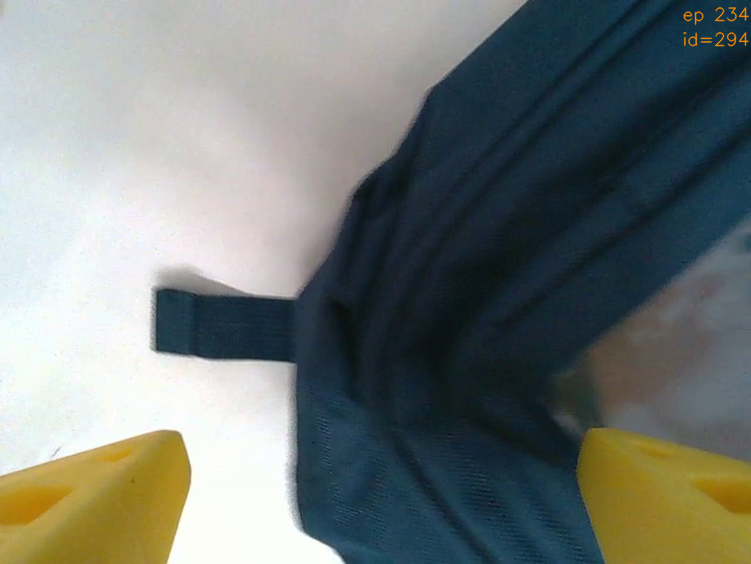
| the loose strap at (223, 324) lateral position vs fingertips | 6.0 cm left |
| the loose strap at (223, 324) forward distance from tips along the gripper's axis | 8.2 cm |
